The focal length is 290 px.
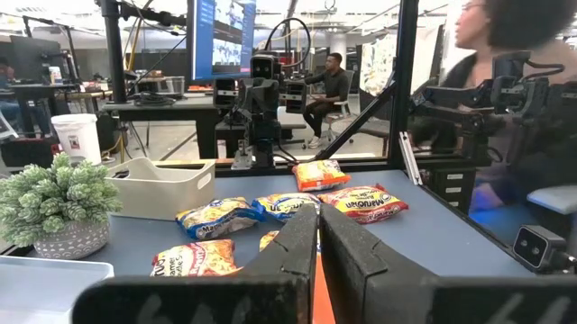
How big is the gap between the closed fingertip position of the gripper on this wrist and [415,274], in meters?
0.055

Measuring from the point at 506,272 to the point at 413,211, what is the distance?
18.5 cm

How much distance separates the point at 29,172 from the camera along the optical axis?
1.291ft

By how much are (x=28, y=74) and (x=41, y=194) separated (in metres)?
4.449

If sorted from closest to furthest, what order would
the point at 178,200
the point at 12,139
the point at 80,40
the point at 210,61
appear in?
1. the point at 178,200
2. the point at 210,61
3. the point at 12,139
4. the point at 80,40

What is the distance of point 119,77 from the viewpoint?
113.7cm

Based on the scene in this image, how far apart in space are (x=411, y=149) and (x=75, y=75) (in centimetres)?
474.4

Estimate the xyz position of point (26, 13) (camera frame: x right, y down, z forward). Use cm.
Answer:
(-347.2, -198.2, 380.8)

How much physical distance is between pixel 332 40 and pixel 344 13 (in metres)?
0.350

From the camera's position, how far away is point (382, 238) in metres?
0.470

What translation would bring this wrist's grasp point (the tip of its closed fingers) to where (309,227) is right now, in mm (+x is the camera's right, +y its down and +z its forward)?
(-5, -1, -26)

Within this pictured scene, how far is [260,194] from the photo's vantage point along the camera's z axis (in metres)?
0.639

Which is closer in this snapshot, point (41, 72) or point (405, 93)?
point (405, 93)

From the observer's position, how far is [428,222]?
0.512 meters

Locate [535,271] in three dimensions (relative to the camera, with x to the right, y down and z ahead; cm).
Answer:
(32.9, 14.4, 38.9)

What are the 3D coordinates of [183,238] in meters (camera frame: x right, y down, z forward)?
(-0.176, 0.121, 0.478)

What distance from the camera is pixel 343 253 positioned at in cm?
7.3

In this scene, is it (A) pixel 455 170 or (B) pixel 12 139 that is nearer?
(A) pixel 455 170

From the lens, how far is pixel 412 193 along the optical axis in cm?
63.5

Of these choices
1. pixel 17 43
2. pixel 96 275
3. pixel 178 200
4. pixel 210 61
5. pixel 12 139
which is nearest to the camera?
pixel 96 275

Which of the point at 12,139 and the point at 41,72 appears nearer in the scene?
the point at 12,139

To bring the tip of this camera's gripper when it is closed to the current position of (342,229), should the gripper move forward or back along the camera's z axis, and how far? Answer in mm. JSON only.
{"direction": "back", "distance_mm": 27}

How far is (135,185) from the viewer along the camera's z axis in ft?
1.695

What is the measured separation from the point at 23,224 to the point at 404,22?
2.580ft

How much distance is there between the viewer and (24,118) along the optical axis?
343.7 cm

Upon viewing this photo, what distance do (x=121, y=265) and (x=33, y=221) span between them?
0.393 feet

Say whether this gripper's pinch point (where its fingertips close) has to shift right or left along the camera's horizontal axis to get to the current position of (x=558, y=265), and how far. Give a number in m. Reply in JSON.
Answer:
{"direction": "right", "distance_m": 0.337}
